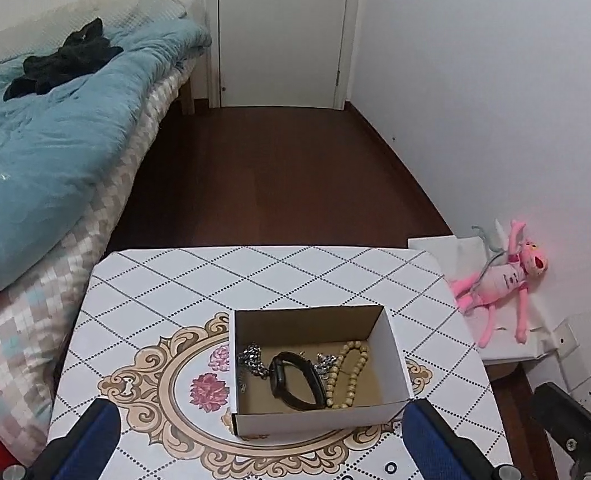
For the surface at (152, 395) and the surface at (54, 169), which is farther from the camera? The surface at (54, 169)
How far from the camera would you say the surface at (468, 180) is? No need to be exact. Around 114 centimeters
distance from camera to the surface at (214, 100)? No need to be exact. Around 218 centimeters
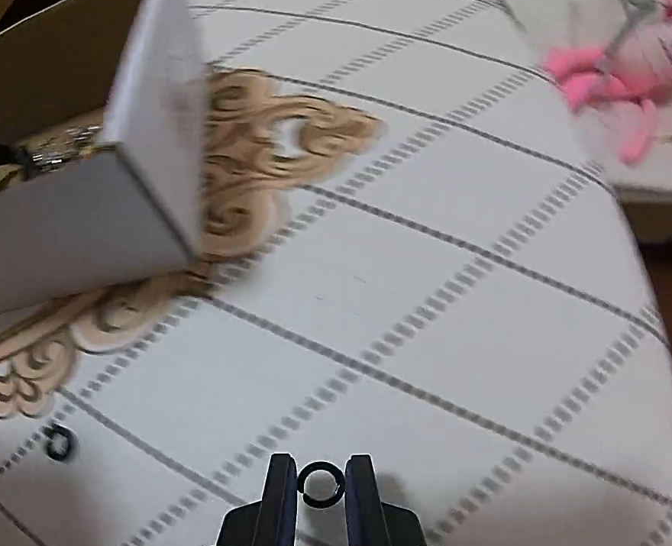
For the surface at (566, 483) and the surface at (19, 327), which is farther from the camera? The surface at (19, 327)
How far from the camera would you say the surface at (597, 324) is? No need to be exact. Around 15 centimeters
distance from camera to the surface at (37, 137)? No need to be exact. Around 22 centimeters
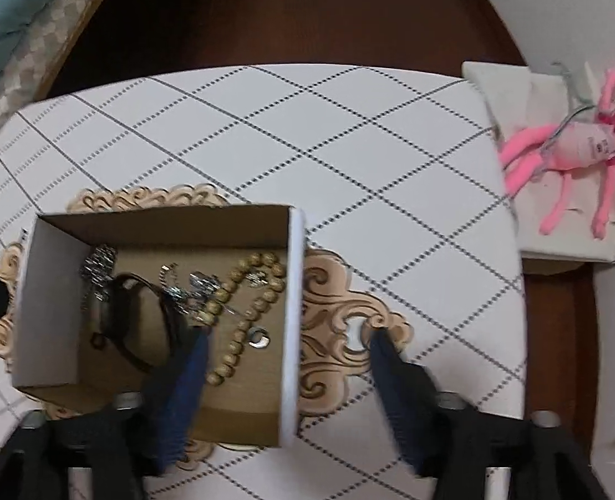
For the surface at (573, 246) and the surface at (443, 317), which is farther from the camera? The surface at (573, 246)
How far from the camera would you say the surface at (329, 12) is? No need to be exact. Around 91 centimeters
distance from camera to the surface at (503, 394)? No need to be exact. Around 21 centimeters
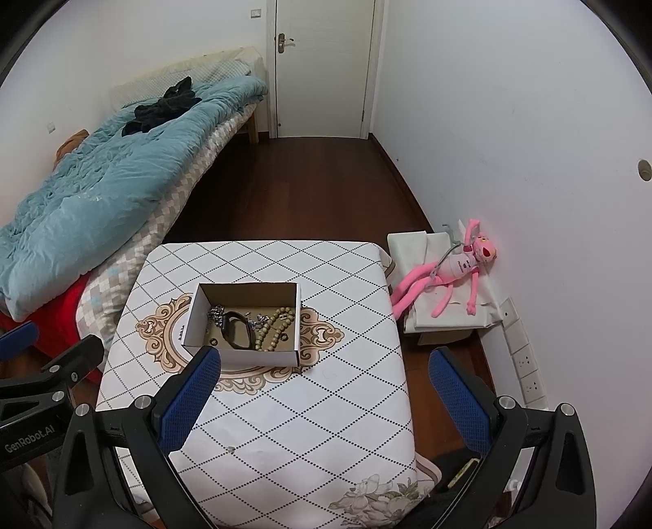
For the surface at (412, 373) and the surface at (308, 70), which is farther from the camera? The surface at (308, 70)
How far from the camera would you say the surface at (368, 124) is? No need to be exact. Around 203 centimeters
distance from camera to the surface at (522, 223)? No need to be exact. Around 57 centimeters
